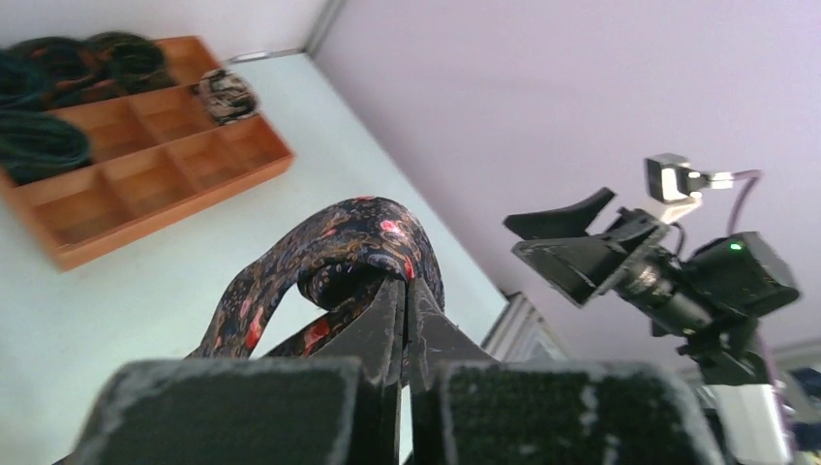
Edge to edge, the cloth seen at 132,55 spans 3.0 in.
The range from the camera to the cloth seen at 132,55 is 22.6 in.
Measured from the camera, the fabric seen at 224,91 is 25.0 in away.
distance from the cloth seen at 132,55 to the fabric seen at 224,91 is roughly 4.8 in
